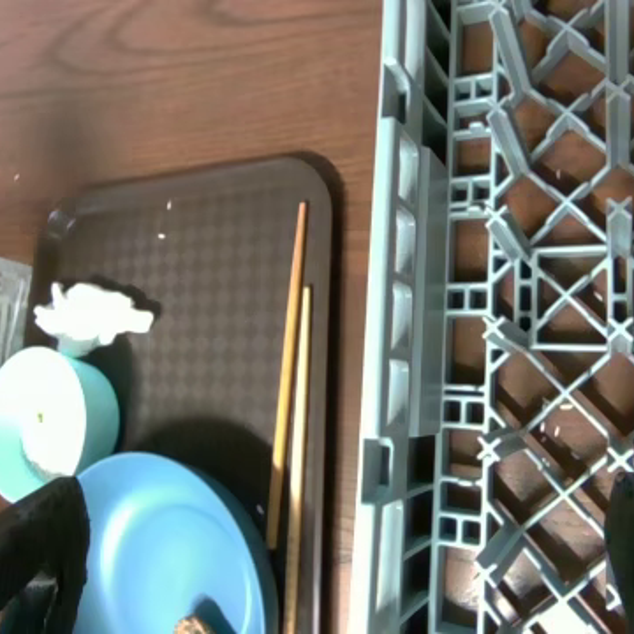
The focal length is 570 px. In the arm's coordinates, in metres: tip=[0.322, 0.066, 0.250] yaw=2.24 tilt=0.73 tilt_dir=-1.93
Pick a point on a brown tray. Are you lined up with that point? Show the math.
Brown tray: at (178, 238)
Spot straight below the gripper: (541, 450)
Error right in the image ~ -0.271 m
Error up in the image ~ 0.158 m
Image right, in the arm's axes = (cos(yaw), sin(yaw)) = (cos(2.24), sin(2.24)) = (-0.620, 0.784)
Image up, in the arm's axes = (-sin(yaw), cos(yaw)) = (-0.784, -0.620)
Move = error right * image right + error up * image up = -0.271 * (-0.620, 0.784) + 0.158 * (-0.784, -0.620) = (0.044, -0.310) m
Goal = tip + move = (0.322, 0.066) + (0.044, -0.310) = (0.366, -0.244) m
Length of the move = sqrt(0.044**2 + (-0.310)**2) = 0.313 m
Lined up (within 0.02 m)? 0.313 >= 0.02, so no
